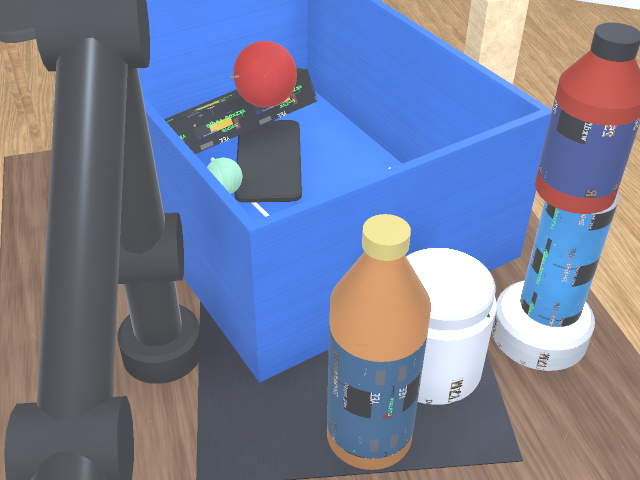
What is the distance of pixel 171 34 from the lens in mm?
888

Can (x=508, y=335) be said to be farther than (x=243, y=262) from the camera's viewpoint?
Yes

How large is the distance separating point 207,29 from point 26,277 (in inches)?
13.65

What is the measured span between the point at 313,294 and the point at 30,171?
428 mm

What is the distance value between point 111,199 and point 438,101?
0.452 m

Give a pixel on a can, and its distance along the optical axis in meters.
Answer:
(564, 264), 0.630 meters

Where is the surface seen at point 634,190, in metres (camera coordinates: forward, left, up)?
(2.221, -0.878, 0.138)

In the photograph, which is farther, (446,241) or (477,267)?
(446,241)

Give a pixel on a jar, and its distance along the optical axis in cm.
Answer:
(454,322), 59.4 cm

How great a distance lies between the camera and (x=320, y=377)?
2.237 ft

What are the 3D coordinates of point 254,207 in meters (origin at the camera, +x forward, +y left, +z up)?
(0.849, 0.070, 0.035)

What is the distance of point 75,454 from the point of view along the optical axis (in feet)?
1.342

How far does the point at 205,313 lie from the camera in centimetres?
73.7

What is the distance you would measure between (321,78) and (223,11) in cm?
15.7

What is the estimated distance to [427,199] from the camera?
0.659 metres

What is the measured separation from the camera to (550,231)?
2.042ft

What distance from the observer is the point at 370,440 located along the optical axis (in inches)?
23.19

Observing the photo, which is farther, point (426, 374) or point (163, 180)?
point (163, 180)

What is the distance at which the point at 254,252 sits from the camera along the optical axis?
0.580 m
